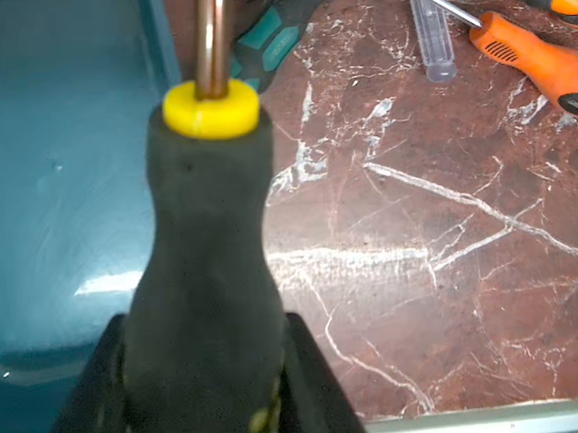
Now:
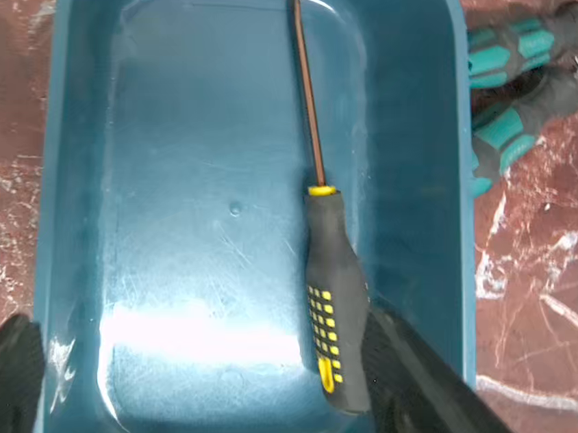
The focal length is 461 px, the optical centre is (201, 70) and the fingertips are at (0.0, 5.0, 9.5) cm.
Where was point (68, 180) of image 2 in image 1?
out of view
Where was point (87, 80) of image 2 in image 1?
out of view
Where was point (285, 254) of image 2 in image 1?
[112, 190]
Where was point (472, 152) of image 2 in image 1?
[232, 60]
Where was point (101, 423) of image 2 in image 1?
out of view
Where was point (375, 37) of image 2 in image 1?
out of view
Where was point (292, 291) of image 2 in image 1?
[125, 219]
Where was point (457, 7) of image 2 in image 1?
out of view
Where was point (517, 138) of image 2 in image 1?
[278, 33]
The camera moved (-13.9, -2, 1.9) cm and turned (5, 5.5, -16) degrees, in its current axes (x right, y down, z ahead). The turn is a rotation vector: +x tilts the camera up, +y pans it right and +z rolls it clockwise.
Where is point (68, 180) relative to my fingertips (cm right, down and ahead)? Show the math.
In image 1: out of view, so can't triangulate
Estimated depth ≈ 17.6 cm
Right of the camera ≈ -5.1 cm
Down from the camera ≈ 3.9 cm
Offset = (right, down, depth) − fingertips = (-5.1, 3.9, 17.6) − (0.0, 5.0, 9.5) = (-5.1, -1.1, 8.1) cm
Is that point where the fingertips would close? no
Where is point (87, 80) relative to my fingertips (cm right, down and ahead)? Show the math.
In image 1: out of view, so can't triangulate
Estimated depth ≈ 20.1 cm
Right of the camera = (x − centre x) × depth / focal length = (87 − 201) × 20.1 / 461 = -5.0 cm
Down from the camera = (y − centre y) × depth / focal length = (80 − 70) × 20.1 / 461 = 0.4 cm
Offset = (right, down, depth) − fingertips = (-5.0, 0.4, 20.1) − (0.0, 5.0, 9.5) = (-5.0, -4.6, 10.6) cm
Is that point where the fingertips would close? no
